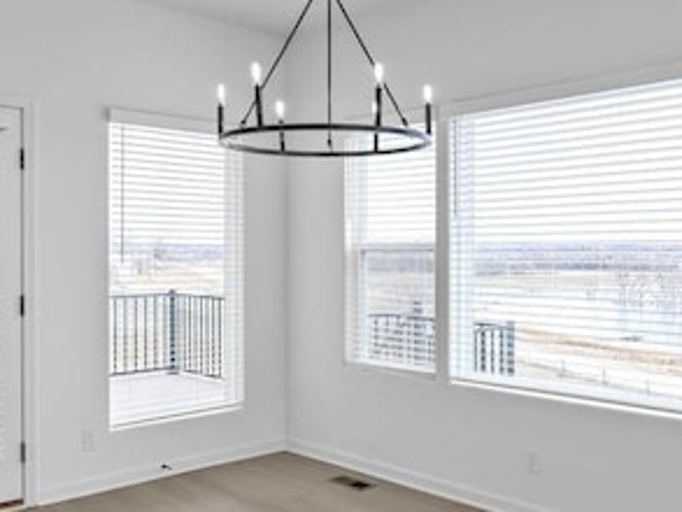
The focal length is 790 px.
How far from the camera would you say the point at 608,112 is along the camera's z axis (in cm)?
387

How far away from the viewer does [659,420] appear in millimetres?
3623

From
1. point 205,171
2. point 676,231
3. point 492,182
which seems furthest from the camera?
point 205,171

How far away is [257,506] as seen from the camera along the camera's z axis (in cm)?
447

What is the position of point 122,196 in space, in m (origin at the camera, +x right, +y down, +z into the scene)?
(-1.33, -0.36, 4.91)

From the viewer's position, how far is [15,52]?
4.48 meters

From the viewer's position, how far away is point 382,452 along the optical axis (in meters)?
5.02

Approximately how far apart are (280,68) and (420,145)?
302 cm

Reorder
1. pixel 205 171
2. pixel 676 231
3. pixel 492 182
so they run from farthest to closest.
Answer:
pixel 205 171
pixel 492 182
pixel 676 231

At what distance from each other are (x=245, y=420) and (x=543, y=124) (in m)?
2.86

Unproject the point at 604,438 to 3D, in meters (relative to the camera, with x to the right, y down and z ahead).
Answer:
(1.30, 0.90, 3.84)

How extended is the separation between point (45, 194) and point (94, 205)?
297mm

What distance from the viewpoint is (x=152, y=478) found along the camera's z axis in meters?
4.99

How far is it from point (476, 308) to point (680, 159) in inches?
56.9

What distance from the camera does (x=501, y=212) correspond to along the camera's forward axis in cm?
438

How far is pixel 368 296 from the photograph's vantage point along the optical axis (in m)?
5.22

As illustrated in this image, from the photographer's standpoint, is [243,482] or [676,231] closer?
[676,231]

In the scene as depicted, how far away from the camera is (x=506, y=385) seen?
437 cm

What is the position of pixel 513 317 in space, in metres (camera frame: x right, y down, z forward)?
(0.96, 0.34, 4.34)

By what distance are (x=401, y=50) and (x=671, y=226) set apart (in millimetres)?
2056

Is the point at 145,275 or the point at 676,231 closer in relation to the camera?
the point at 676,231

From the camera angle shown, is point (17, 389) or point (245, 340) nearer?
point (17, 389)

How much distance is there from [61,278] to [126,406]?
897 mm
